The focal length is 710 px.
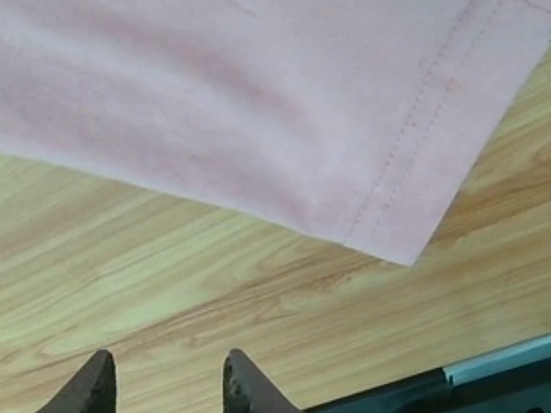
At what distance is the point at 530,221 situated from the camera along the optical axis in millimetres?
242

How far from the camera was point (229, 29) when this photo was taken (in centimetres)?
20.1

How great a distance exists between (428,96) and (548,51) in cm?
3.3

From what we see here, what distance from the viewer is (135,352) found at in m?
0.267

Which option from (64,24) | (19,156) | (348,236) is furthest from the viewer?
(348,236)

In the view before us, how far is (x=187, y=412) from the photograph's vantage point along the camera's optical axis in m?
0.287

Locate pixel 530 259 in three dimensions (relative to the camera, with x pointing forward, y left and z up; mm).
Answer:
(251, -85, -19)

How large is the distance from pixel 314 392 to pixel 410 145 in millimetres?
112

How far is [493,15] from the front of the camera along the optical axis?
8.05 inches

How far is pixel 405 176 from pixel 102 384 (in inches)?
5.43

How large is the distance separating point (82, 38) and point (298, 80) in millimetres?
63

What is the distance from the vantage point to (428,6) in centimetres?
20.2

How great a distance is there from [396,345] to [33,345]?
14.0 cm

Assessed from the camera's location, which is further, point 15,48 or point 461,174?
point 461,174

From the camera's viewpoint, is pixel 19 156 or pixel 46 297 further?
pixel 46 297

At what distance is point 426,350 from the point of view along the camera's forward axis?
272 mm

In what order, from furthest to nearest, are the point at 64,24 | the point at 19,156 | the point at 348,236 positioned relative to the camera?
the point at 348,236, the point at 19,156, the point at 64,24

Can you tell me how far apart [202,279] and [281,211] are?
4.0cm

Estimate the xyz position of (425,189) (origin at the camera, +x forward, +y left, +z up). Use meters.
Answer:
(0.233, -0.047, 0.005)

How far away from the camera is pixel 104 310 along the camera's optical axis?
25.5cm

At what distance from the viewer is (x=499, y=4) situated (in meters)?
0.203

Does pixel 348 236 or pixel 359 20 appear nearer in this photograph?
pixel 359 20

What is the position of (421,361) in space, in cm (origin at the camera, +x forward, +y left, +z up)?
(27.5, -5.5, -6.0)
